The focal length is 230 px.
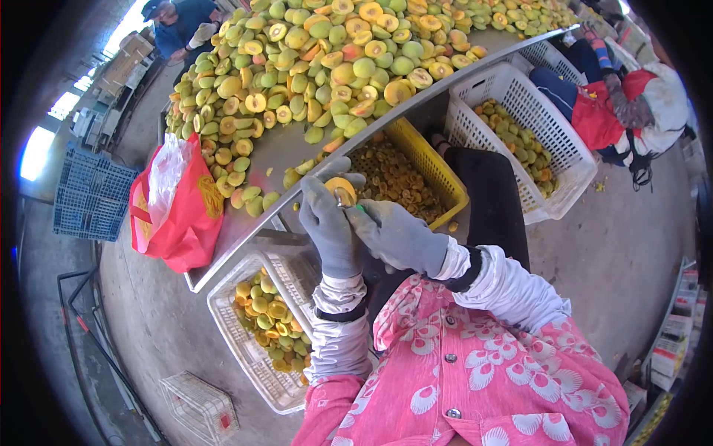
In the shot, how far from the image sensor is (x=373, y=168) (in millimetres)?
915

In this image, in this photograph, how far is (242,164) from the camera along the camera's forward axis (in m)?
0.562

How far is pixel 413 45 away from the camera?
44.3 cm

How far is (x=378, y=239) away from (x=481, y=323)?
0.710 ft

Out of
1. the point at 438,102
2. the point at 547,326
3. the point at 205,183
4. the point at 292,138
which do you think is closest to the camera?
the point at 547,326

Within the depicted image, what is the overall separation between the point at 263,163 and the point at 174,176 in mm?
281

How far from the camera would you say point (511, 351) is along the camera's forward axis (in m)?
0.205

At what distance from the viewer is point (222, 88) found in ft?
1.495

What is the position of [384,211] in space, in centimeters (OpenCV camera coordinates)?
(2.2, -2.5, 26.4)

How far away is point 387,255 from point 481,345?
0.554 ft

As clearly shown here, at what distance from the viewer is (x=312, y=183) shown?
25.0 centimetres

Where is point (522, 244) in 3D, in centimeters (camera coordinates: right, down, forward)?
(34.5, 2.5, 41.7)

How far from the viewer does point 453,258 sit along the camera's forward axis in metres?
0.245

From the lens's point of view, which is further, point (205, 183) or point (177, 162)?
point (205, 183)

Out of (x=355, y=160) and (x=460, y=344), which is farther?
(x=355, y=160)

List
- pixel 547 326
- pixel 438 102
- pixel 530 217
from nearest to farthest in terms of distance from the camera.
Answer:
pixel 547 326 → pixel 530 217 → pixel 438 102

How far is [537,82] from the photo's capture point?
1.729 ft

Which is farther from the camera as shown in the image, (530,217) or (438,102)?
(438,102)

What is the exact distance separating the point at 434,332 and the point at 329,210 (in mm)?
226

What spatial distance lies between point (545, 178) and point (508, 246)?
0.596m

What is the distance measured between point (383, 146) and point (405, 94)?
1.468 ft

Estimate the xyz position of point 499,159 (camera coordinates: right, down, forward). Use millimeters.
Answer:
(280, -154, 403)

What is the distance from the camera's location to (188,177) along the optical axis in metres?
0.383
